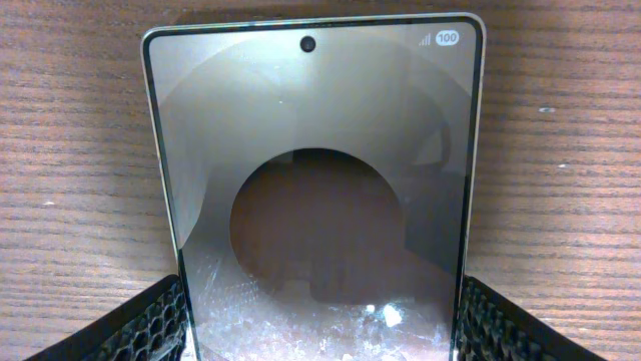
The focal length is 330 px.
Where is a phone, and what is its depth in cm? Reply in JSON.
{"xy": [314, 111], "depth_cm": 8.3}
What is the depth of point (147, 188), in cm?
9.4
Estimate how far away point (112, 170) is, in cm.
9.2
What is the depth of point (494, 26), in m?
0.084
